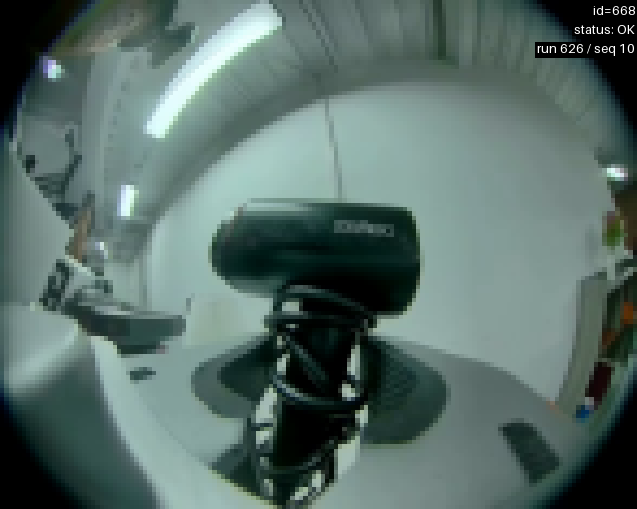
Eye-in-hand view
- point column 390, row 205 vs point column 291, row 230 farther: point column 390, row 205
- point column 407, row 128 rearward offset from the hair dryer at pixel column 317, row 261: 36.8 centimeters
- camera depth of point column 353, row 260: 7.6 centimeters
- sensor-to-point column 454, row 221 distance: 36.1 centimeters
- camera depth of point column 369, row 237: 7.7 centimeters
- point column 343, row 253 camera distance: 7.7 centimeters
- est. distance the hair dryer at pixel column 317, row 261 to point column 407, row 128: 73.1 centimeters
